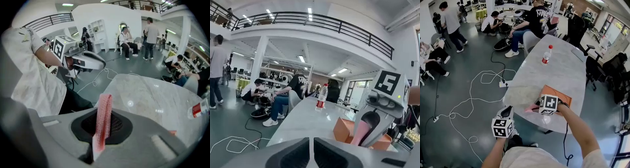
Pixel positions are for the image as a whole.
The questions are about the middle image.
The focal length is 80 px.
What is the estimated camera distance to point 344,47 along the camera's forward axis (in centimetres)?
253.4

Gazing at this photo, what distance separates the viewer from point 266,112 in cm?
143.6

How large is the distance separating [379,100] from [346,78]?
19.420 feet

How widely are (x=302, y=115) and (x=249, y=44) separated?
558.8 centimetres

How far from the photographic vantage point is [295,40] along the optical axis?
8.896ft

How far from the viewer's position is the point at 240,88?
2.939 m

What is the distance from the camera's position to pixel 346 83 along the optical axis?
5.551m

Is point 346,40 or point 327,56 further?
point 327,56

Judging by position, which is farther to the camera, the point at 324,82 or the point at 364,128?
the point at 324,82

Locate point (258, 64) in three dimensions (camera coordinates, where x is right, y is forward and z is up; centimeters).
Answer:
(-207.2, 250.6, 83.0)

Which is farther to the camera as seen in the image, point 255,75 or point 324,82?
point 324,82

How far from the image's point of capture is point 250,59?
425.9 centimetres

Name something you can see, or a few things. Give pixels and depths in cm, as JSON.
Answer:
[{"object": "cloth", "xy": [360, 132], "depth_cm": 13.5}]

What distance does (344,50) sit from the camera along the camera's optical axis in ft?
8.633

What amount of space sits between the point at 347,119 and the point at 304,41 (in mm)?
2856

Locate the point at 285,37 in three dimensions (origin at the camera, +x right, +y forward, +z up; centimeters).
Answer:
(-101.9, 256.4, 172.7)

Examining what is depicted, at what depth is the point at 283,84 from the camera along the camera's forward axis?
2.749 m

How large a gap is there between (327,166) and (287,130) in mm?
242
